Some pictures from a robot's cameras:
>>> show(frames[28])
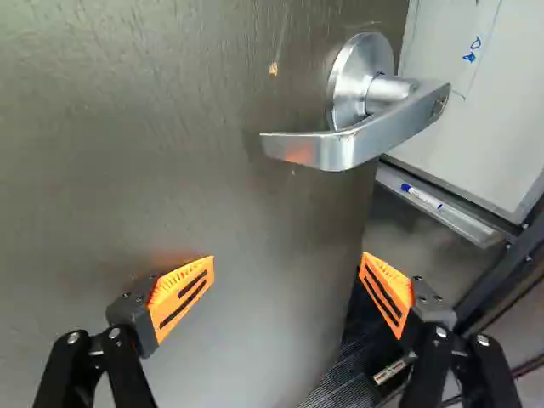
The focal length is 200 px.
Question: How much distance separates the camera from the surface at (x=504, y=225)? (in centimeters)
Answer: 44.4

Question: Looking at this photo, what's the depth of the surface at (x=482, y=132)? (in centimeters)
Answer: 42.0

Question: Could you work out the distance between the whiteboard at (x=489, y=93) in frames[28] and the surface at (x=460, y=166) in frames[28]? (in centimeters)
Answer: 15.9

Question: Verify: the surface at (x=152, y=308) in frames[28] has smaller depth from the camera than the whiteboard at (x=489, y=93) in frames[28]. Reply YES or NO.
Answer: YES

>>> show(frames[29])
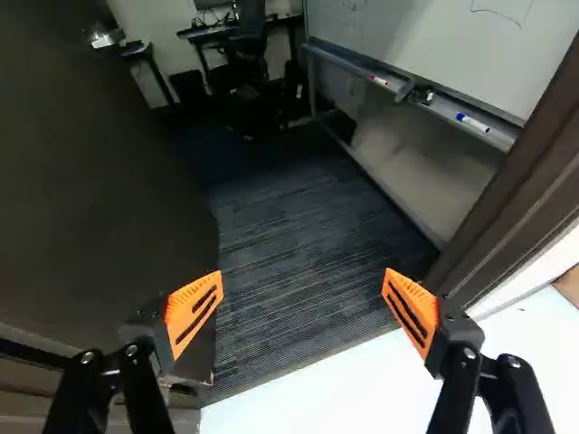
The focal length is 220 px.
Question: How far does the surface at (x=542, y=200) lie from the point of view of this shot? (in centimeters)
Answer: 33.5

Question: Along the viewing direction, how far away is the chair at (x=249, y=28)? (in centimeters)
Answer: 173.3

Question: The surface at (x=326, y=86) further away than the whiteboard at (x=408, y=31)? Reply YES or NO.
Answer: YES

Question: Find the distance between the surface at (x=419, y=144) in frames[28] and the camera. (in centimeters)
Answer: 55.9

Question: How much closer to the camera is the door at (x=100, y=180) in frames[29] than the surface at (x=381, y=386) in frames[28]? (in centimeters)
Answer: 22.2

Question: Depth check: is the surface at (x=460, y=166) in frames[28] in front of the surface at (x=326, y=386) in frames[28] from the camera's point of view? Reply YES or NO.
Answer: YES

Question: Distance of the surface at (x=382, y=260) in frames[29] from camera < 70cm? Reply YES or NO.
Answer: NO

